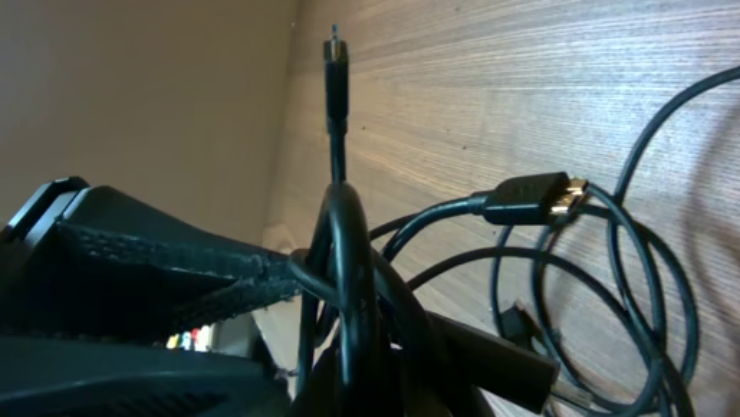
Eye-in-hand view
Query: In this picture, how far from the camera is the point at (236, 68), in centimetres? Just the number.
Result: 87.8
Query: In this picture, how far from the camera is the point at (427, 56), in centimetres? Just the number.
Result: 47.2
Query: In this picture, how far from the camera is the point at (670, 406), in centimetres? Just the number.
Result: 23.6
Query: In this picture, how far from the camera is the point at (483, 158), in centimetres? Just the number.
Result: 38.4
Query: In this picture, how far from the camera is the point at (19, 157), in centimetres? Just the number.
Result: 77.7
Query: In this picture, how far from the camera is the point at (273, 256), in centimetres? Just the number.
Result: 14.0
